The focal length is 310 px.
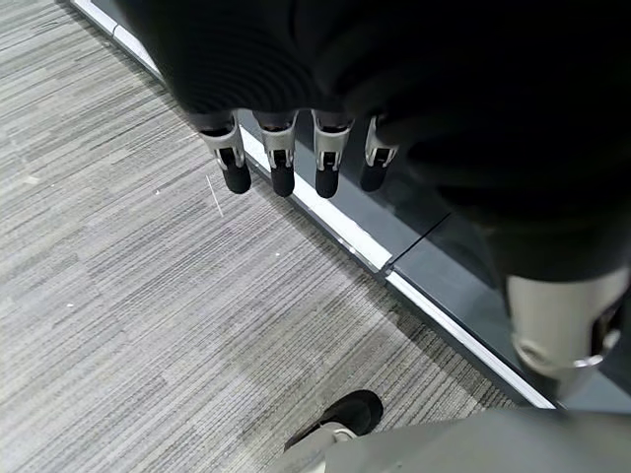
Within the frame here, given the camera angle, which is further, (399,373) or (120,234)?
(120,234)

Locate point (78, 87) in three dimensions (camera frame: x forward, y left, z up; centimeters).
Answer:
(113.1, 89.1, 61.7)

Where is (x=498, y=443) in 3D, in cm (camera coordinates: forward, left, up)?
(10.1, -5.7, -6.1)

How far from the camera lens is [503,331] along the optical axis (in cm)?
47.2

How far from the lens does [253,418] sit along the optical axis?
1.879ft

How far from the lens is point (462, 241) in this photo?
0.549 m

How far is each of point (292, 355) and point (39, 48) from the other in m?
1.714

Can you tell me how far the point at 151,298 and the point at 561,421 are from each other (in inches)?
29.50

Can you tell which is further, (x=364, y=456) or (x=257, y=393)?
(x=257, y=393)

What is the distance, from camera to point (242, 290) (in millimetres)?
692

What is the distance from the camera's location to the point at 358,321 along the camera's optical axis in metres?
0.649

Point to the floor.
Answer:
(119, 277)

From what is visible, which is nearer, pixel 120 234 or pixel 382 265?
pixel 382 265

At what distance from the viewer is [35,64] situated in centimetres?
123.6

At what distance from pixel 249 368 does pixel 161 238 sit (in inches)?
15.76

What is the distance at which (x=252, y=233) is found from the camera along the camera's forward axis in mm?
768

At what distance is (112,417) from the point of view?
58.0 centimetres

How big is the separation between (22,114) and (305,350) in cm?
129.2
